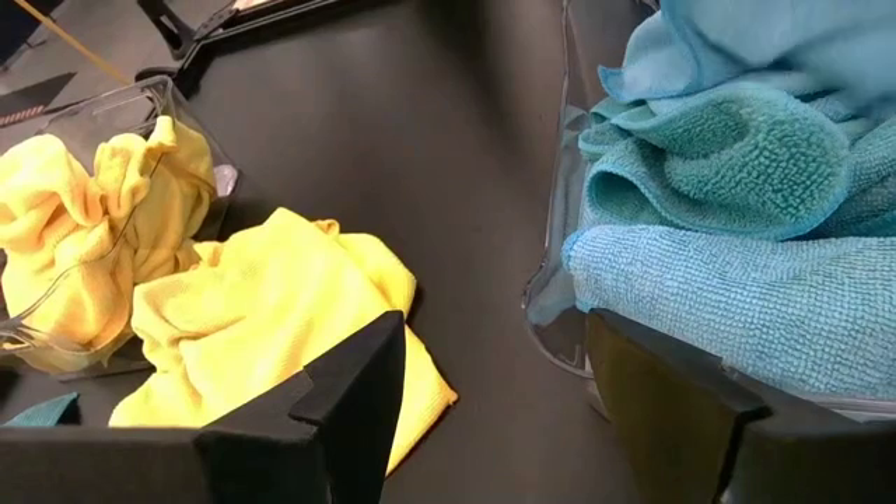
If this photo were flipped top-to-bottom, on which side of centre would the yellow towel @ (66, 209) be: left or right?
left

If each half of the frame held a separate inventory, which half's inventory, left or right, would be missing the turquoise cloth @ (42, 415)?
right

